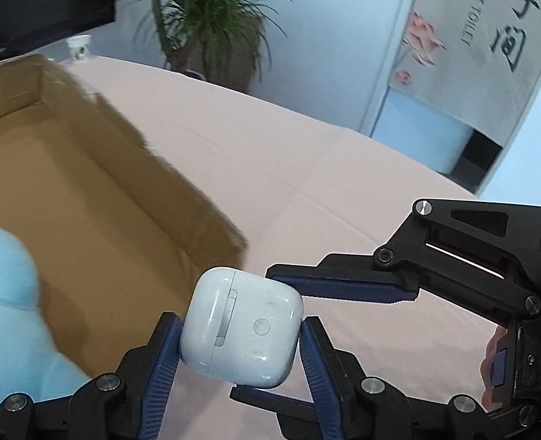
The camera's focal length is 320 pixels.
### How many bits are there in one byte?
Eight bits

### Give me the range from the camera to the white case at x=240, y=329. Report lengths in inches.
5.1 inches.

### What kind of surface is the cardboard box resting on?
It is resting on a smooth, pale pink tabletop.

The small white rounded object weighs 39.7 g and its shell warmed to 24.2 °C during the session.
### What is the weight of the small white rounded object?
It weighs 39.7 g.

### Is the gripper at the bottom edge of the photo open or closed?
It is partly closed, with a finger on each side of a small white case.

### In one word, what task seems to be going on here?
Handover

